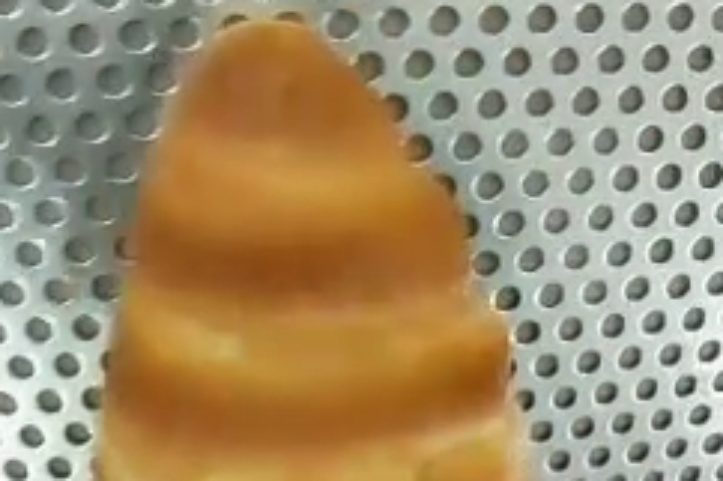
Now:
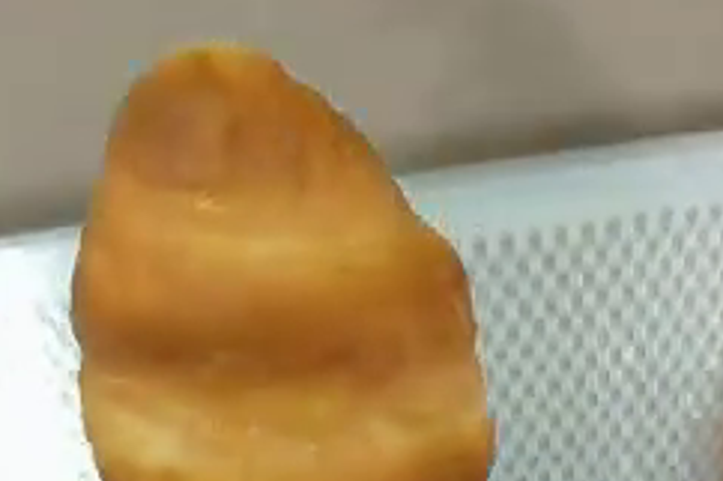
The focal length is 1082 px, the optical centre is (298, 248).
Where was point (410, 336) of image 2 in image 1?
moved
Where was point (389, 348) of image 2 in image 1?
moved
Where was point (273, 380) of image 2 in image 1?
moved
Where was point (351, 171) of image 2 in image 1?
moved
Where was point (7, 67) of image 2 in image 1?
out of view
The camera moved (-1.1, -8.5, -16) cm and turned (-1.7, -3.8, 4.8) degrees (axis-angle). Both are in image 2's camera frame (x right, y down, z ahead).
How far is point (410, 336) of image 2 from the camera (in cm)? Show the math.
Match in image 1: it moved, so can't triangulate
Depth by eye ~ 11.7 cm
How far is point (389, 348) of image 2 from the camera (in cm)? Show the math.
Match in image 1: it moved, so can't triangulate
Depth by eye ~ 11.6 cm
